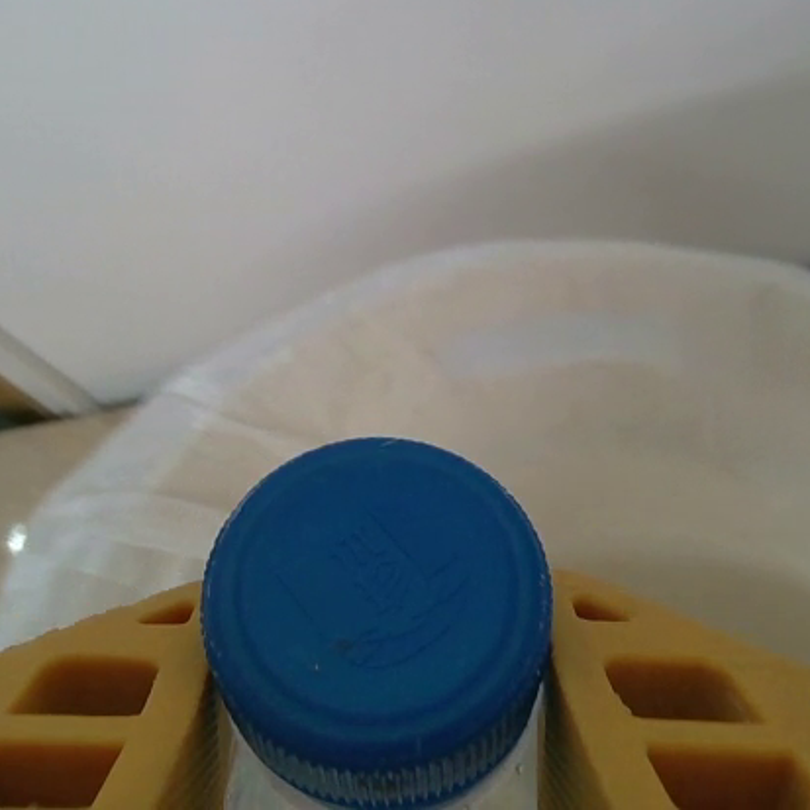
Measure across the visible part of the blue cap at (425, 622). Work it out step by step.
Real size ≈ 3.0 cm
Edges: (202, 622), (550, 622)
Size in the image = 550 - 202 = 348 px
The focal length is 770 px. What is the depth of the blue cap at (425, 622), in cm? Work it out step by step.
Depth = focal length · real size / size in the image = 770 · 3.0 / 348 = 6.6 cm
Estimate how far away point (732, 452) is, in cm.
26.4
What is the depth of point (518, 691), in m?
0.062
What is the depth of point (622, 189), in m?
0.497
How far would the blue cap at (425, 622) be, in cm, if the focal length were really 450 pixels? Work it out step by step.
Depth = focal length · real size / size in the image = 450 · 3.0 / 348 = 3.9 cm
